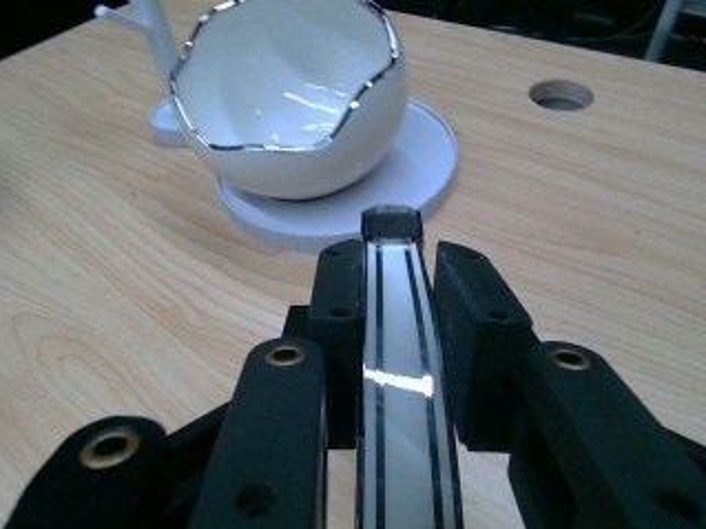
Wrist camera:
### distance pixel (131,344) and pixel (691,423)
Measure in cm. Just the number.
27.4

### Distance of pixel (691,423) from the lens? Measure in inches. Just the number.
8.1

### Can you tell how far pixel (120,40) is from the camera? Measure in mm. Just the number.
543

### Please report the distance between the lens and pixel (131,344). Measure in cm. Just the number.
26.2

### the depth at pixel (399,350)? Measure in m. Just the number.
0.086

